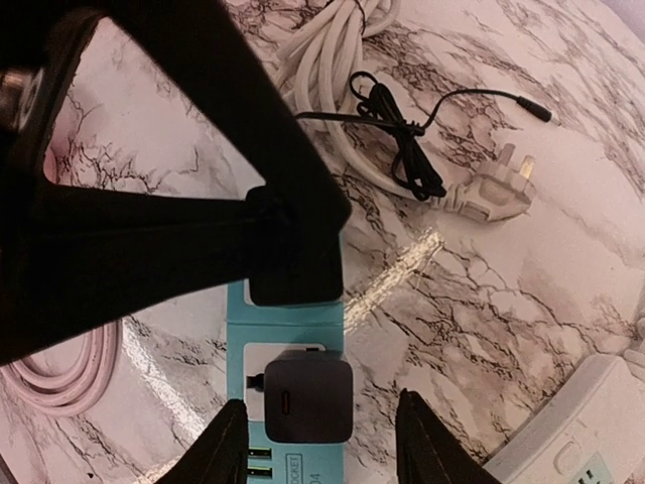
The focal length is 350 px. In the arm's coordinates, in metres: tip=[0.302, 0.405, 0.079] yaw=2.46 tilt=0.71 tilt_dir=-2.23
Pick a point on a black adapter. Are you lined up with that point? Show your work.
Black adapter: at (307, 383)
Where the gripper would land, going straight down: (318, 411)
Error right in the image ~ -0.003 m
Error up in the image ~ 0.009 m
Image right, in the arm's axes = (cos(yaw), sin(yaw)) = (cos(2.46), sin(2.46)) = (-0.777, 0.630)
Image up, in the arm's axes = (-sin(yaw), cos(yaw)) = (-0.630, -0.777)
Move = error right * image right + error up * image up = -0.003 * (-0.777, 0.630) + 0.009 * (-0.630, -0.777) = (-0.003, -0.009) m
New position = tip + move = (0.302, 0.405) + (-0.003, -0.009) = (0.299, 0.396) m
Distance to move = sqrt((-0.003)**2 + (-0.009)**2) = 0.009 m
Lined up (within 0.02 m)? 0.009 < 0.02, so yes
